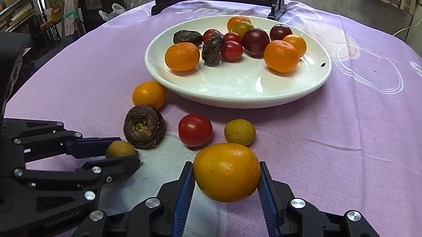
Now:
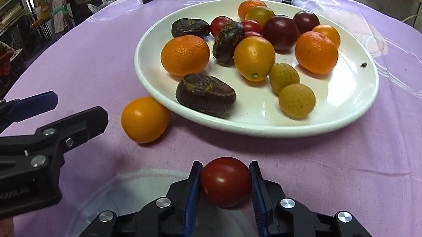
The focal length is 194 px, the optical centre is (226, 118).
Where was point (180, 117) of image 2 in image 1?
[174, 98]
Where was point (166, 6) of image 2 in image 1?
[171, 19]
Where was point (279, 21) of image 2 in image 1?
[254, 32]
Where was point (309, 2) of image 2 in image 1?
[294, 17]
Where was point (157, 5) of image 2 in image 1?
[164, 18]
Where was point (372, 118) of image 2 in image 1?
[327, 105]
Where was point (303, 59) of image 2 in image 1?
[270, 62]
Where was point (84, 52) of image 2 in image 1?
[101, 53]
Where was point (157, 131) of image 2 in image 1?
[157, 104]
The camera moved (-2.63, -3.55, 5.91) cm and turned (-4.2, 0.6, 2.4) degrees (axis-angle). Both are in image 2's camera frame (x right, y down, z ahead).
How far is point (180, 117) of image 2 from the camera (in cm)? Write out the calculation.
Match in image 1: (174, 98)
Lens distortion: small
Without the rotation = (174, 98) rotated by (4.2, -0.6, -2.4) degrees = (170, 86)
Parallax in y = 86 − 117 = -31 px
Pixels from centre = 86 − 118 = -32 px
Depth = (focal length × move down − pixels from centre × move ahead) ÷ parallax = (194 × (-3.55) − (-32) × 5.91) ÷ (-31) = (-688.7 − (-189.12)) ÷ (-31) = -499.58 ÷ (-31) = 16.1 cm
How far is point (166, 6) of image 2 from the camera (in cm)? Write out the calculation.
Match in image 1: (171, 19)
Lens distortion: too large to triangulate
Depth by eye ≈ 32.3 cm
